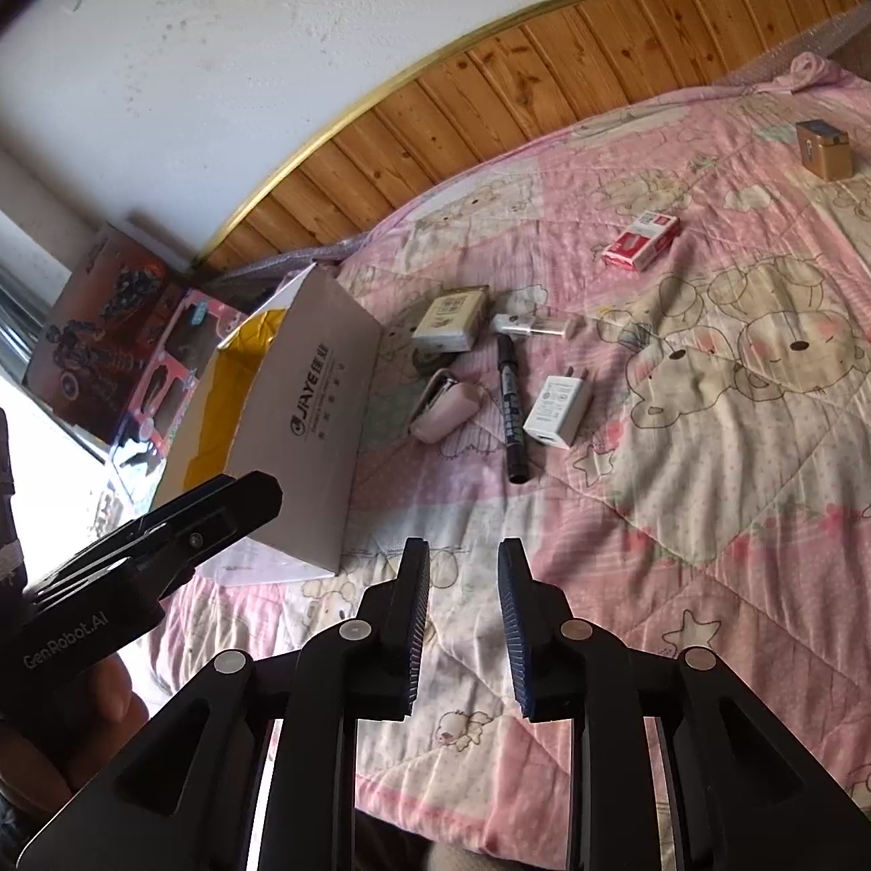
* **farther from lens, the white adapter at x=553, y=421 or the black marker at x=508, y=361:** The black marker.
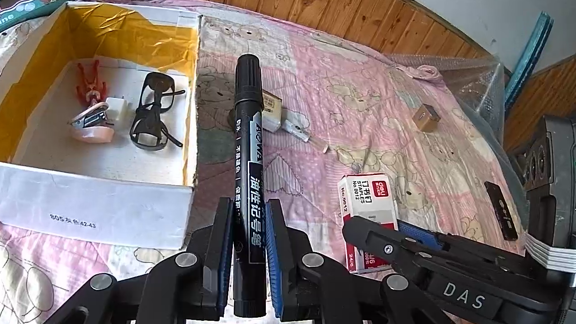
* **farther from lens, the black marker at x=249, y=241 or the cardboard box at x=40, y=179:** The cardboard box.
